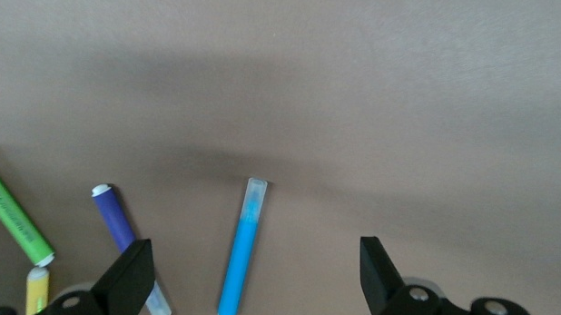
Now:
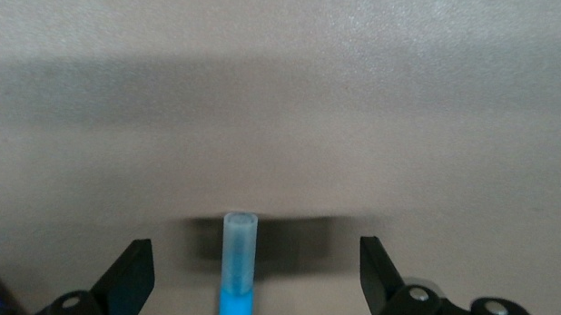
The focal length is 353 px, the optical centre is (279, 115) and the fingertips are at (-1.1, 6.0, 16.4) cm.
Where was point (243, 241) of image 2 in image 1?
[257, 194]
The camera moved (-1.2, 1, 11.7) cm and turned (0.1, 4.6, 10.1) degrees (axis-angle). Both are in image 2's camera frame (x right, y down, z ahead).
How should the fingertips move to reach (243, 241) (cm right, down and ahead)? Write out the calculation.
Match in image 1: (257, 194)
Lens distortion: small
Corrected for the turn = (257, 194) rotated by (-0.1, -4.6, -10.1) degrees = (243, 200)
Disparity in y = 200 - 241 = -41 px
Pixels from centre = 200 - 115 = 85 px
Depth = (focal length × move down - pixels from centre × move ahead) / disparity = (353 × 1 - 85 × 11.7) / (-41) = (353 - 994.5) / (-41) = -641.5 / (-41) = 15.6 cm
Right of the camera = (x - centre x) × depth / focal length = (243 - 279) × 15.6 / 353 = -1.6 cm
Down from the camera = (y - centre y) × depth / focal length = (241 - 115) × 15.6 / 353 = 5.6 cm
From the fingertips = (right, down, depth) - fingertips = (-1.6, 5.6, 15.6) - (-1.1, 6.0, 16.4) = (-0.5, -0.4, -0.8) cm
Between the fingers? yes
